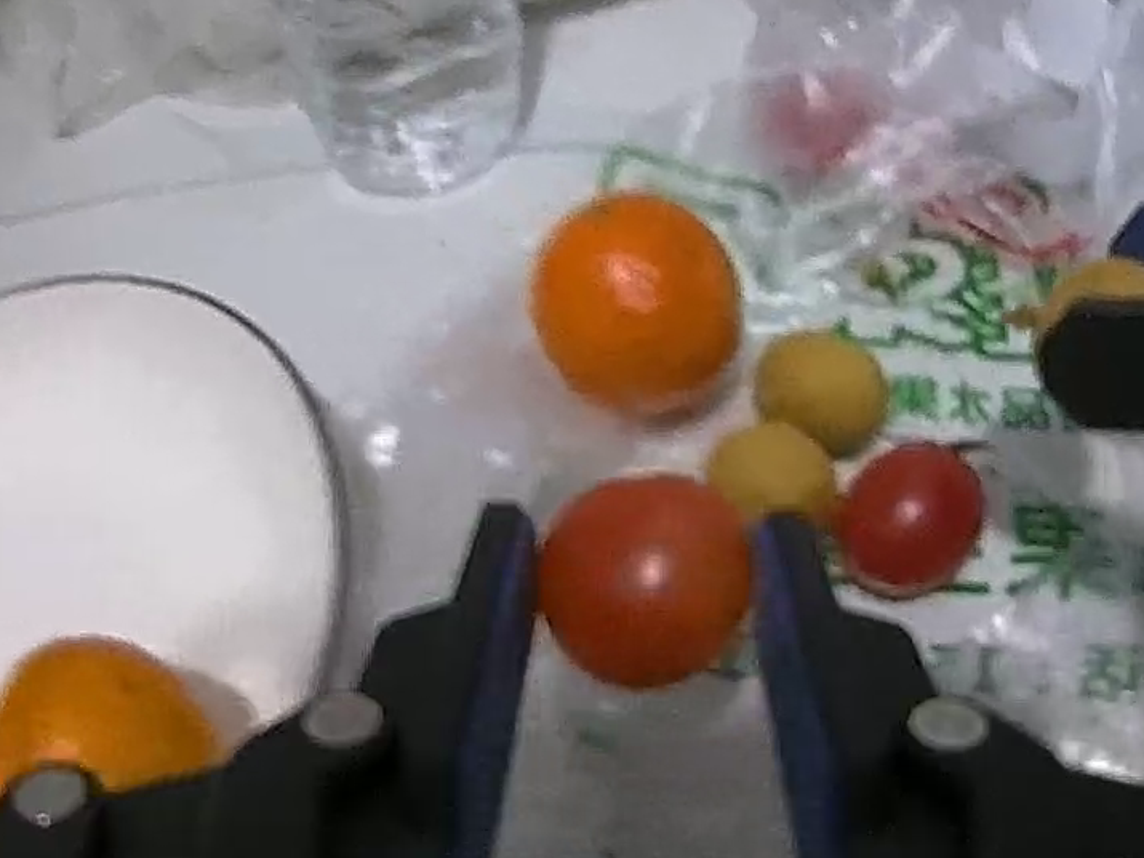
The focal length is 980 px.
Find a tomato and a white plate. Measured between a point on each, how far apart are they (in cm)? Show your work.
Tomato: pixel (647, 557), depth ≈ 11.2 cm
White plate: pixel (87, 457), depth ≈ 19.9 cm
Difference in the image plane ≈ 12.8 cm
Depth difference = 19.9 - 11.2 = 8.7 cm
Total distance = sqrt(difference in the image plane^2 + depth difference^2) = sqrt(12.8^2 + 8.7^2) = 15.5 cm
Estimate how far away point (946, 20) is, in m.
0.221
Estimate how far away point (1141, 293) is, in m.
0.127
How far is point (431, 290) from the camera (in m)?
0.244
